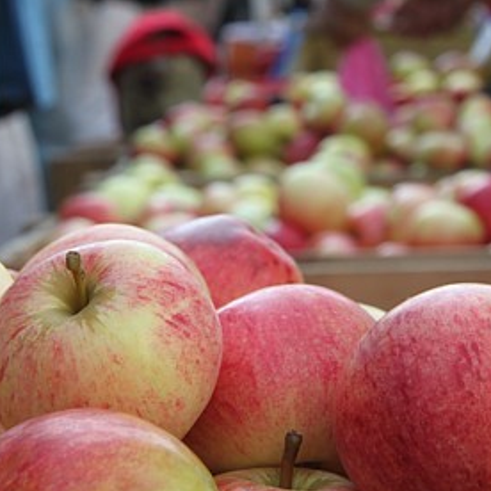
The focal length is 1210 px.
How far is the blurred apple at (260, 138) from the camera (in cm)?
349.4
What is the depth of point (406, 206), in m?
2.47
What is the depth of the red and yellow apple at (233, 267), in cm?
98.0
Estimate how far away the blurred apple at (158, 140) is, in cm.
339.6
